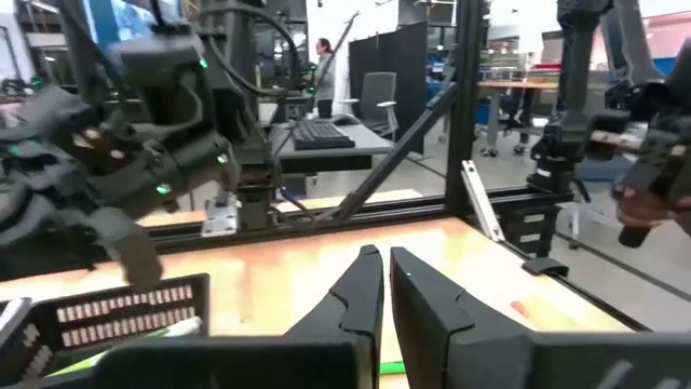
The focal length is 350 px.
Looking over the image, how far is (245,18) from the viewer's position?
16.58 inches

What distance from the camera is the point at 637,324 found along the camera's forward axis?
1.181ft

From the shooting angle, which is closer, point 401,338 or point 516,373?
point 516,373

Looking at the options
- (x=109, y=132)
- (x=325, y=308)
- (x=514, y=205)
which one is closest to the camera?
(x=325, y=308)

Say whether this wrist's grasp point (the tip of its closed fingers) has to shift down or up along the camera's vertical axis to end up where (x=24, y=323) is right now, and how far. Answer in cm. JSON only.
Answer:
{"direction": "down", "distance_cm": 8.8}

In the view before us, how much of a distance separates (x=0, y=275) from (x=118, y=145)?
109 mm

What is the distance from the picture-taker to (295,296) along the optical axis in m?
0.413

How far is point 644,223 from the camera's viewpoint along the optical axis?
1.118 ft

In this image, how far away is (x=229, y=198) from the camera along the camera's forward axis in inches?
26.21

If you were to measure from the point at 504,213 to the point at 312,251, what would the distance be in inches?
15.23

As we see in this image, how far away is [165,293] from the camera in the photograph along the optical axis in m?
0.351

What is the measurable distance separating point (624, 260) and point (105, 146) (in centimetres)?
259.7

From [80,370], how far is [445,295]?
290mm

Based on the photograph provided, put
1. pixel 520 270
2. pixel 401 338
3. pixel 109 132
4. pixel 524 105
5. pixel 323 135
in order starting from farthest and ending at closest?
pixel 524 105
pixel 323 135
pixel 520 270
pixel 109 132
pixel 401 338

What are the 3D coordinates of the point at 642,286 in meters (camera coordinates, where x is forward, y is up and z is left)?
(1.811, -0.464, -1.544)

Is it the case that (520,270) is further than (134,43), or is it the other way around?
(520,270)

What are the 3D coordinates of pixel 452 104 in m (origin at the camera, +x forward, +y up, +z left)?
(0.583, 0.157, -0.175)

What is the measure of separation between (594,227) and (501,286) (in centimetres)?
262.0

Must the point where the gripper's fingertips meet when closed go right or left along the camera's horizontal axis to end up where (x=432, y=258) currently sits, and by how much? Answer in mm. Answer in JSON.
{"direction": "right", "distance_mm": 108}

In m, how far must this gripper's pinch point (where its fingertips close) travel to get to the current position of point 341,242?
0.437

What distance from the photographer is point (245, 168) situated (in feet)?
1.697

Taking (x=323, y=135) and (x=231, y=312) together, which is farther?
(x=323, y=135)

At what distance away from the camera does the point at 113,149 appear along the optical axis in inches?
9.47

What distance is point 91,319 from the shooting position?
330 millimetres

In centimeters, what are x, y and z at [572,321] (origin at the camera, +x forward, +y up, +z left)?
(36.3, -12.9, -23.5)

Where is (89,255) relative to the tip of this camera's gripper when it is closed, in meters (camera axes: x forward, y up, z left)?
(0.129, -0.020, 0.189)

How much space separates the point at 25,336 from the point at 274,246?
29.2 cm
